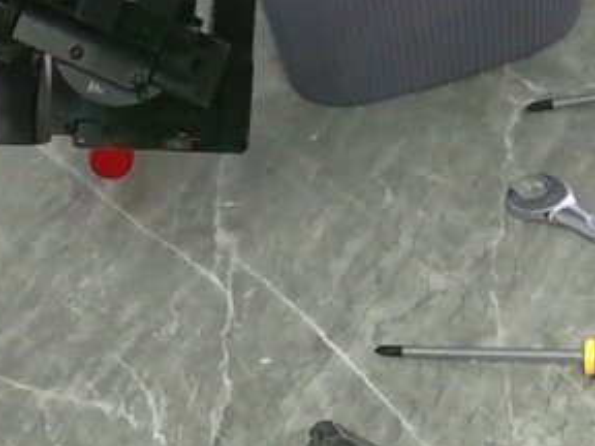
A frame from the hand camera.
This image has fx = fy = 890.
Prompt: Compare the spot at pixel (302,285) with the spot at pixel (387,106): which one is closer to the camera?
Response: the spot at pixel (302,285)

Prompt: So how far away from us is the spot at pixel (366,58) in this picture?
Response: 63.0 centimeters

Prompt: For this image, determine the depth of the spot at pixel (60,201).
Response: 65.3 centimeters

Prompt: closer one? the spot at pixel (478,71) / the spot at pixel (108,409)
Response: the spot at pixel (108,409)

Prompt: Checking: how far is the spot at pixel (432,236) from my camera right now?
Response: 54.9 centimeters

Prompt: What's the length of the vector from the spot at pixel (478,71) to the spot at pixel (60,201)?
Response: 29.9 centimeters

